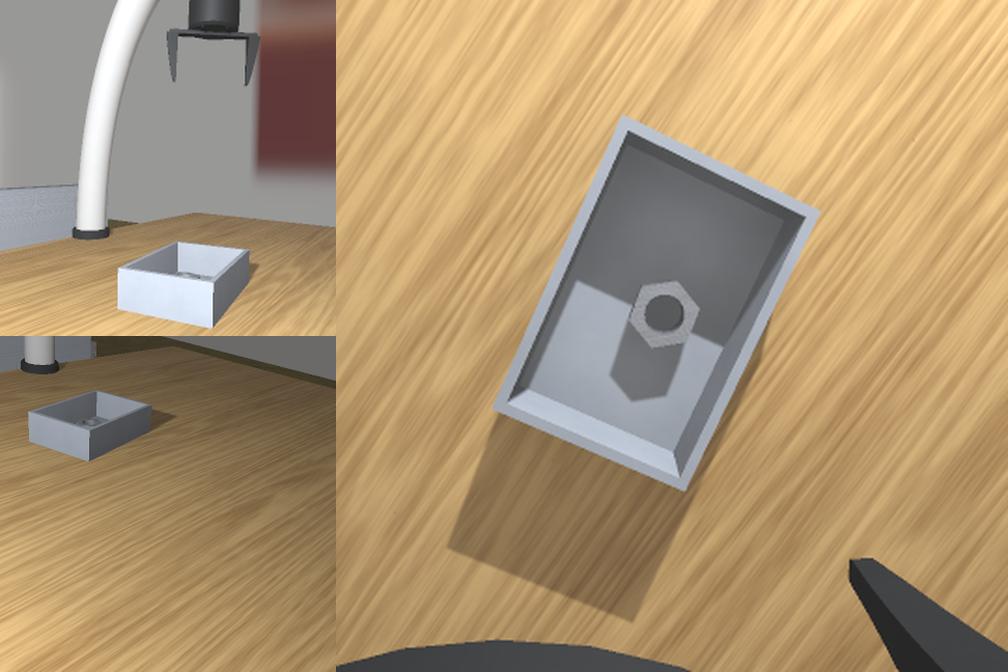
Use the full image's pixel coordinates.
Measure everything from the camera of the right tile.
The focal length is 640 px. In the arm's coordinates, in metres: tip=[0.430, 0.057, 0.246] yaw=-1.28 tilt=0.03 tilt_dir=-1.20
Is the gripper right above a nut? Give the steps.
Nut: at (678, 329)
Where the gripper would land: (612, 343)
Error right in the image: about 0.041 m
Error up in the image: about 0.012 m
Image right, in the arm's axes = (cos(yaw), sin(yaw)) = (cos(-1.28), sin(-1.28)) = (0.287, -0.958)
Image up, in the arm's axes = (-sin(yaw), cos(yaw)) = (0.958, 0.287)
Move = error right * image right + error up * image up = 0.041 * (0.287, -0.958) + 0.012 * (0.958, 0.287) = (0.023, -0.036) m
Target = tip + move = (0.430, 0.057) + (0.023, -0.036) = (0.453, 0.021) m
Distance to move = sqrt(0.023^2 + (-0.036)^2) = 0.043 m
Lined up (within 0.02 m)? 0.043 >= 0.02, so no
